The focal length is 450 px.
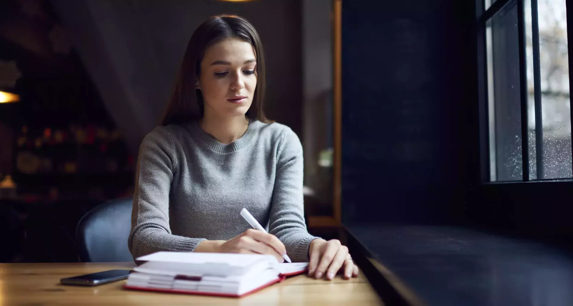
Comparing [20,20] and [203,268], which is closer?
[203,268]

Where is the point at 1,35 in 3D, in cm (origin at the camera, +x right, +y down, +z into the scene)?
(-185, -76, 288)

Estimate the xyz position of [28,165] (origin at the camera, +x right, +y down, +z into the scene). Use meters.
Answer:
(-1.71, 0.08, 2.96)

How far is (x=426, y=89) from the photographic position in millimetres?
2141

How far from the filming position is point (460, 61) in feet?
6.93

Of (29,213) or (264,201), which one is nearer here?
(264,201)

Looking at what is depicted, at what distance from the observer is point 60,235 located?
2143mm

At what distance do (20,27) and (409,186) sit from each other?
2622 millimetres

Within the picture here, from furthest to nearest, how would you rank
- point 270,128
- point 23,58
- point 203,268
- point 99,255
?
point 23,58, point 270,128, point 99,255, point 203,268

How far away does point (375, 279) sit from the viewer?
1.12 metres

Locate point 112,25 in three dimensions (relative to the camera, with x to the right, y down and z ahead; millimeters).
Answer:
(-1063, -780, 2725)

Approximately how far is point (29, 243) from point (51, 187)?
0.68 m

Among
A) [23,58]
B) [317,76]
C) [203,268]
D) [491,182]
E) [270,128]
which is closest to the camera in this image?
[203,268]

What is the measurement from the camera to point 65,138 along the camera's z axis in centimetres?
296

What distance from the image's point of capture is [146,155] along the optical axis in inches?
53.2

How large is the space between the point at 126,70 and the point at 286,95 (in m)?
1.04

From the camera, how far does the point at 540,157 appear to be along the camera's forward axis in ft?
5.01

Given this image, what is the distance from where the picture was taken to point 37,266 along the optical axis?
41.7 inches

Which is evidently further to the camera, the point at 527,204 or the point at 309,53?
the point at 309,53

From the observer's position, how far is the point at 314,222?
2.22 meters

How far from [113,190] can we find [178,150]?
1634 millimetres

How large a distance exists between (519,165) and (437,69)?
0.63 metres

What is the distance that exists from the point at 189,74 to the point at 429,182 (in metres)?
1.28
